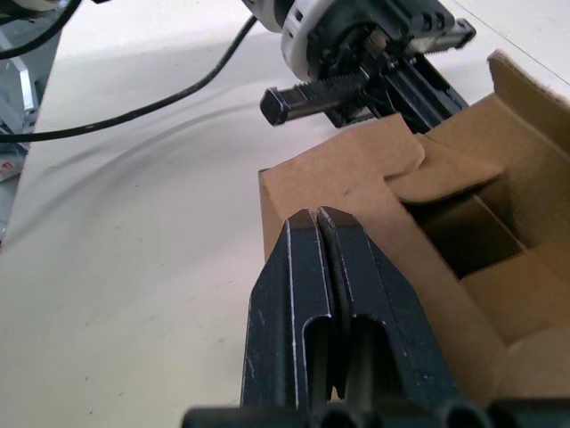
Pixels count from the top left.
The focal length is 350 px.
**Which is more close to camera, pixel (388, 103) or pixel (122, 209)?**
pixel (388, 103)

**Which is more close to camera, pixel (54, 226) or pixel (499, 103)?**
pixel (499, 103)

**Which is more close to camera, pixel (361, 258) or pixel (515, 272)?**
pixel (361, 258)

